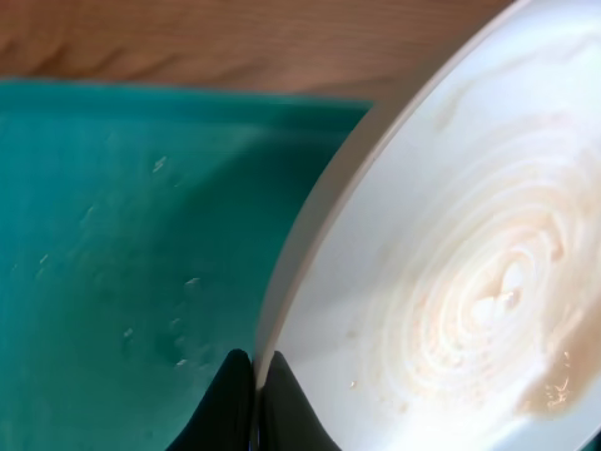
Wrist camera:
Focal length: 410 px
the tray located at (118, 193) depth value: 24 centimetres.
the tray horizontal offset from tool tip: 8 centimetres left.
